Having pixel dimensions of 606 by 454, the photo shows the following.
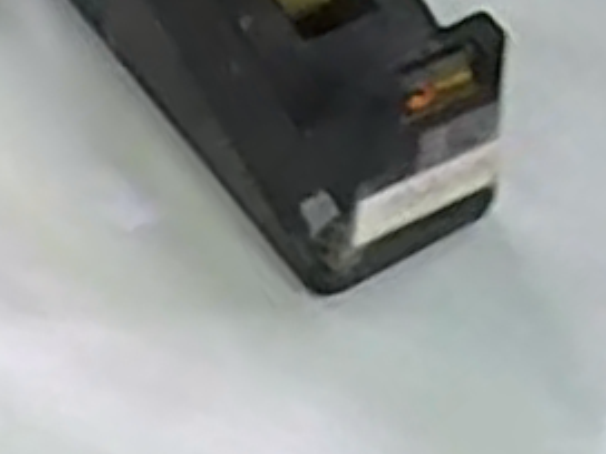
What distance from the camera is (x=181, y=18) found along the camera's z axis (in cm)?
50.0

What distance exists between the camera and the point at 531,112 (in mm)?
557

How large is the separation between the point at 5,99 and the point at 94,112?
0.109 feet

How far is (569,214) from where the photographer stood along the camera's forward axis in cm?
53.2

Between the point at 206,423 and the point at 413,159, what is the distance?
0.340 feet

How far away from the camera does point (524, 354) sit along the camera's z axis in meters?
0.496

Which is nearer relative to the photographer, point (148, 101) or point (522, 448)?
point (522, 448)

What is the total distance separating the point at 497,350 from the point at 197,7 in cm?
14.9

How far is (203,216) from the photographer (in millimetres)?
514

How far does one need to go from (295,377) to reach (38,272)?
89 mm

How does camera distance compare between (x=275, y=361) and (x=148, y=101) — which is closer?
(x=275, y=361)

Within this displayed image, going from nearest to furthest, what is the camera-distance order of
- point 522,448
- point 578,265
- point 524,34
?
point 522,448 → point 578,265 → point 524,34

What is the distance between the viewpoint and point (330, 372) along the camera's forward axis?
48.4 centimetres

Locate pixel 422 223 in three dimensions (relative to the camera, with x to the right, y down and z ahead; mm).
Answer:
(40, -1, 509)

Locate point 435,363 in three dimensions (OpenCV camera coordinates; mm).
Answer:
(43, 44, 489)

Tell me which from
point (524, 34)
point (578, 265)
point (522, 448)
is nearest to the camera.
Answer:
point (522, 448)

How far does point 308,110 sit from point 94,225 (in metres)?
0.087

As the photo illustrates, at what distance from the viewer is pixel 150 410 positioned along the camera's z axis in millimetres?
460

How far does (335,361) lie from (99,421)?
8.0cm

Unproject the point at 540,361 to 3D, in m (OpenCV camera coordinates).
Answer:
(0.077, 0.044, 0.495)

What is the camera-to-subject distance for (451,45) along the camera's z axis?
0.457 metres

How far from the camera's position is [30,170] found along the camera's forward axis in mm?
514
